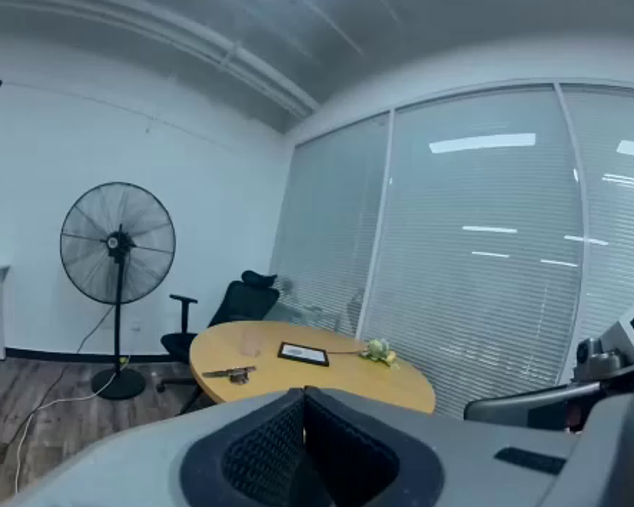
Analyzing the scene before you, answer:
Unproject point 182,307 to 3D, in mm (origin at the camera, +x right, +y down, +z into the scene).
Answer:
(-981, 377, 1364)

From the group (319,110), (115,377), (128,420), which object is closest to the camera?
(128,420)

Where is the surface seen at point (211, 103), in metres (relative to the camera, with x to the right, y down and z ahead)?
(-0.974, -1.477, 1.757)

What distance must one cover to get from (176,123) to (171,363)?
2.162m

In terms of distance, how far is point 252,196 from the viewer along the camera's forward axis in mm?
2108

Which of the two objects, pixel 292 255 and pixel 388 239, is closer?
pixel 388 239

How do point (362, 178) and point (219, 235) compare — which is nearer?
point (362, 178)

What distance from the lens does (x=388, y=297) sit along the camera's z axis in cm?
121.0

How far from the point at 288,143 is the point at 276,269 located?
1404 millimetres

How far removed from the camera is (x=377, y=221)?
54.33 inches

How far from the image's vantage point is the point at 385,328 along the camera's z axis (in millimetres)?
1169

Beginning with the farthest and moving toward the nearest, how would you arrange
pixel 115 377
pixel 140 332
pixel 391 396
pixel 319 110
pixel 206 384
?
1. pixel 319 110
2. pixel 140 332
3. pixel 115 377
4. pixel 391 396
5. pixel 206 384

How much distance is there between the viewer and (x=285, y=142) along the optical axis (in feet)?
7.619

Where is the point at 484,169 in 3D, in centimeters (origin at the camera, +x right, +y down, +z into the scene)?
(88.6, -46.0, 98.9)

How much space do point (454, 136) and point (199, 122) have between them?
79.30 inches

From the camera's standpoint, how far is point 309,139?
2.026 meters

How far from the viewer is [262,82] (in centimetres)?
172.9

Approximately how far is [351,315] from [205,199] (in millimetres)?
1570

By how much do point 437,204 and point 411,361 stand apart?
2.835 feet

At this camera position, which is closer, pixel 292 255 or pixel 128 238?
pixel 128 238

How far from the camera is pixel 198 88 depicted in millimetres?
1645

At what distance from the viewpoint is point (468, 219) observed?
39.70 inches

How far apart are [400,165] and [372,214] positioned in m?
0.362
